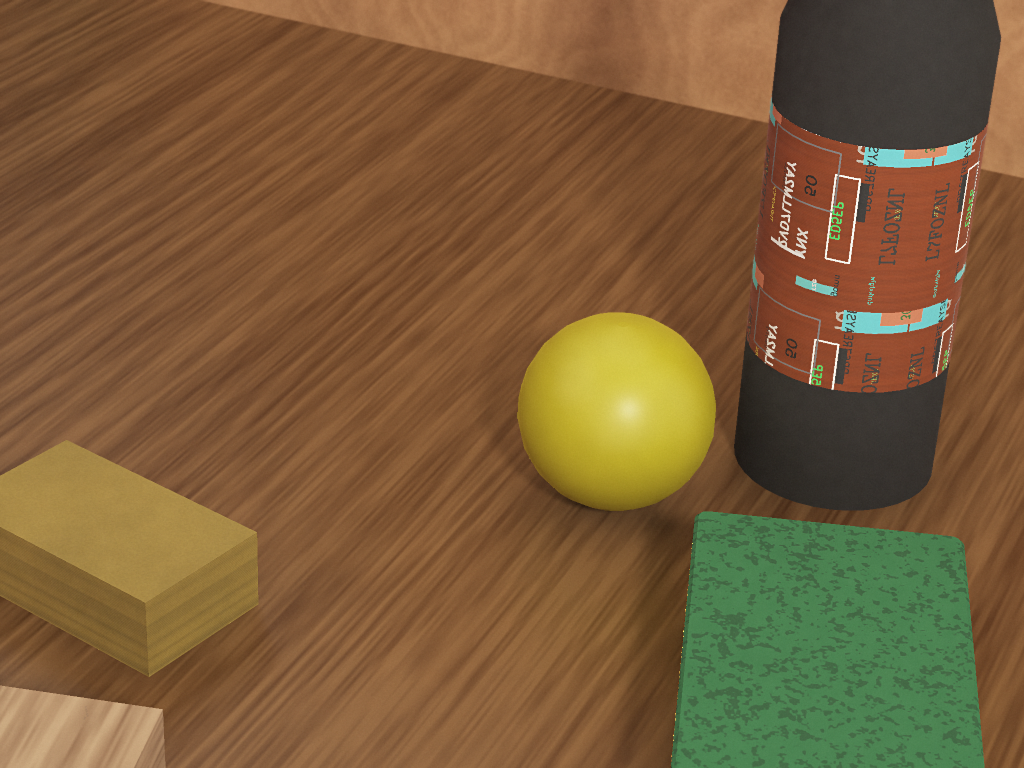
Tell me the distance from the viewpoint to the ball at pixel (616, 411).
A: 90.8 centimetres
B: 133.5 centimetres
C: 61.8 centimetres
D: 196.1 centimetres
C
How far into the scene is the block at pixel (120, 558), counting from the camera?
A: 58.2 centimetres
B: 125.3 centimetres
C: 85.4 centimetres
A
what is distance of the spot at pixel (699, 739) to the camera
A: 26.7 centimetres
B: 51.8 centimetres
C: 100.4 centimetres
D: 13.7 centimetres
B
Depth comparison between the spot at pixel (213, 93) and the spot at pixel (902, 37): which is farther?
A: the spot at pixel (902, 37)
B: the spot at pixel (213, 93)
B
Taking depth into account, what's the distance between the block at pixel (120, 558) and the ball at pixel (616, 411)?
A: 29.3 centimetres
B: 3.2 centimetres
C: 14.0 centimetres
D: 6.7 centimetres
C
